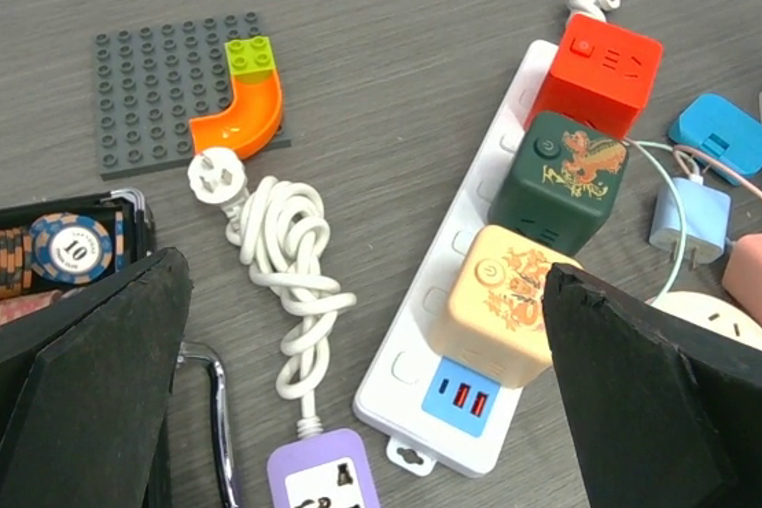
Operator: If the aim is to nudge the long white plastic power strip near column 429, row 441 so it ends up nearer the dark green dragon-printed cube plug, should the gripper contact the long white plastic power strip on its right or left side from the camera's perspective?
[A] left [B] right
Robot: [A] left
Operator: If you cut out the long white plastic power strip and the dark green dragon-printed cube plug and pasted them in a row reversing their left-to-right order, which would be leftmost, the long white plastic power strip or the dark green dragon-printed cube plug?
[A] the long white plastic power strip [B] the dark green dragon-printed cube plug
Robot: [B] the dark green dragon-printed cube plug
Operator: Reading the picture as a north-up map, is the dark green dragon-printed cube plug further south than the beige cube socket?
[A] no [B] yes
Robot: [A] no
